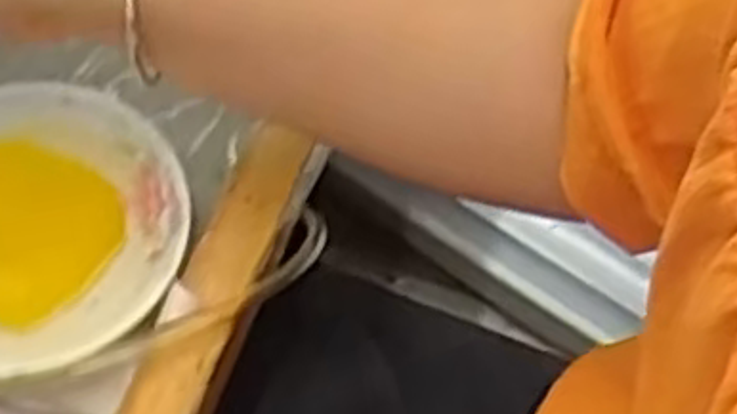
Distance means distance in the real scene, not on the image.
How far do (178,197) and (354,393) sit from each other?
125 mm

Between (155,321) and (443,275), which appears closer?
(155,321)

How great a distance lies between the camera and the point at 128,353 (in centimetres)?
47.5

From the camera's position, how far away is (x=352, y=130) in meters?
0.486

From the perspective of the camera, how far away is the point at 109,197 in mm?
528

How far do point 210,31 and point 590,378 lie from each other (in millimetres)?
215

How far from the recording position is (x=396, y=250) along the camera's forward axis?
94.3 cm

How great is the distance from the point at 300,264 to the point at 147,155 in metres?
0.080

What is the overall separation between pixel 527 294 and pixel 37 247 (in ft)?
1.560

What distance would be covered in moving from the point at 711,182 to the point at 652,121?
11.1cm

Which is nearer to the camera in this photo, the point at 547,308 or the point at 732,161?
the point at 732,161

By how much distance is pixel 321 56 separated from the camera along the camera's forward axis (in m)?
0.473

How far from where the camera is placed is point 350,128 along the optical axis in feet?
1.594

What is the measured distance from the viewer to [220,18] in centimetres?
46.2

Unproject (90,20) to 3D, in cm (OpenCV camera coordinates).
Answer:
(-10.6, -7.1, 47.1)

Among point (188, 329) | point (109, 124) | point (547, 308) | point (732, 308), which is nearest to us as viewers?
point (732, 308)

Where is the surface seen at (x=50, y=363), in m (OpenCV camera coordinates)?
(-0.122, 0.060, 0.475)

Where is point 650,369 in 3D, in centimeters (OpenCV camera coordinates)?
(8.4, 4.8, 36.8)

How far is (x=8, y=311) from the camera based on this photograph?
50.0cm

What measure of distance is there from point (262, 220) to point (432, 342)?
0.444 m

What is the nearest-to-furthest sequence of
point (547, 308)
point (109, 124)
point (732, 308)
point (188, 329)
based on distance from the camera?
point (732, 308) < point (188, 329) < point (109, 124) < point (547, 308)

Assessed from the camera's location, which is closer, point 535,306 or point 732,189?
point 732,189

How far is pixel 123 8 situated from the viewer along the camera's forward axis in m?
0.469
